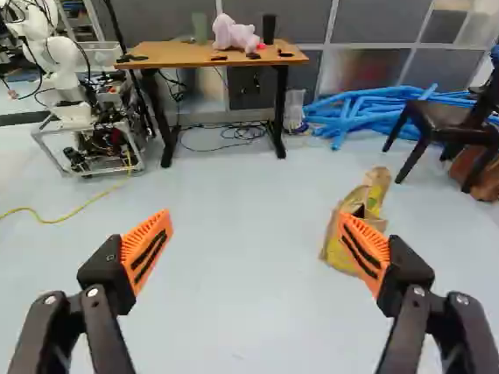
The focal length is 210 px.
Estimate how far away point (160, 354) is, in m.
0.750
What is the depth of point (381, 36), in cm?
176.6
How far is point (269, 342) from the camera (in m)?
0.786
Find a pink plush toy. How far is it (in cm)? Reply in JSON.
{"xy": [231, 34], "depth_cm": 125.3}
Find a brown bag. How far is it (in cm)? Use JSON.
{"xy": [489, 187], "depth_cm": 126.1}
